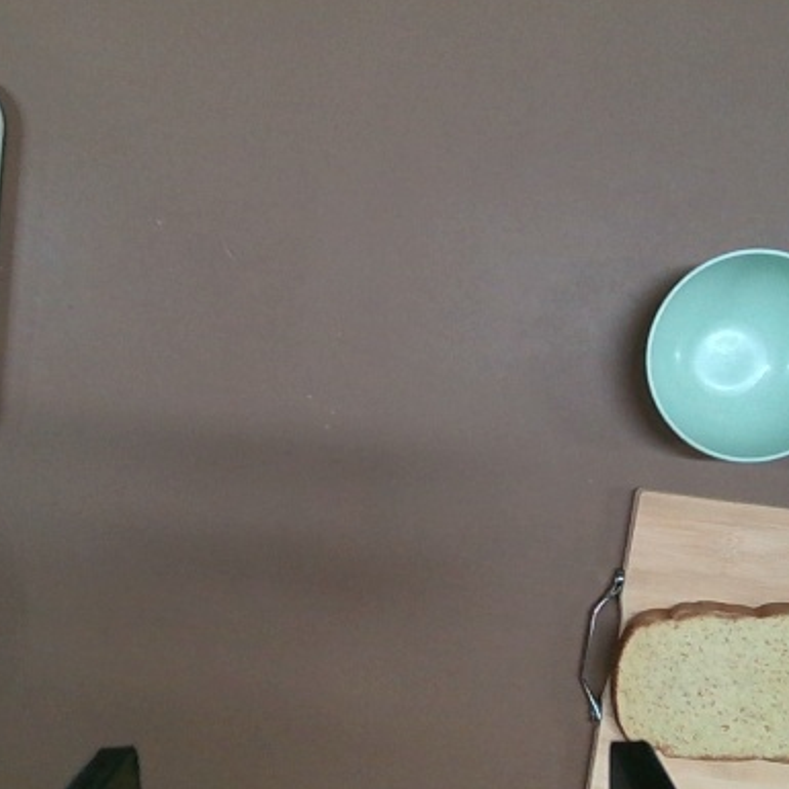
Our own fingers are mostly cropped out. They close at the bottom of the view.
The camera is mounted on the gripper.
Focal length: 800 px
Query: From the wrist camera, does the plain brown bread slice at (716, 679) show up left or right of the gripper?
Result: right
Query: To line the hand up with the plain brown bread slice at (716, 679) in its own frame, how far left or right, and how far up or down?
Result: 0.212 meters to the right and 0.132 meters down
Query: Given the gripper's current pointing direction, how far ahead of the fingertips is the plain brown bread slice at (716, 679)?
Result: roughly 0.369 meters
